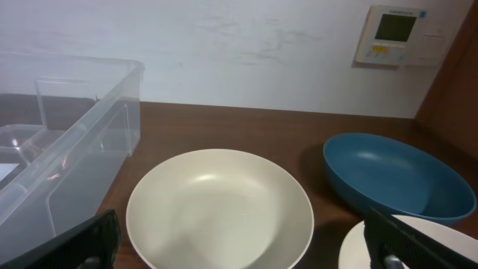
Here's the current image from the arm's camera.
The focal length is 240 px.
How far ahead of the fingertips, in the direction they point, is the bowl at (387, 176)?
About 11.1in along the axis.
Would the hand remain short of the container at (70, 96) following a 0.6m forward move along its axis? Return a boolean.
false
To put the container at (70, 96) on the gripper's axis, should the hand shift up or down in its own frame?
Move down.
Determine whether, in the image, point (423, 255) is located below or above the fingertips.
In the image, point (423, 255) is below the fingertips.
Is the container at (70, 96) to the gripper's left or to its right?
Pretty sure it's left.
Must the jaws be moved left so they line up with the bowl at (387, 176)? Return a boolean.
false
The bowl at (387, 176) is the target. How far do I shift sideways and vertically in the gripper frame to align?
Move 10.3in right and 6.7in down.
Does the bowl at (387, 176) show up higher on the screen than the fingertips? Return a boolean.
True.
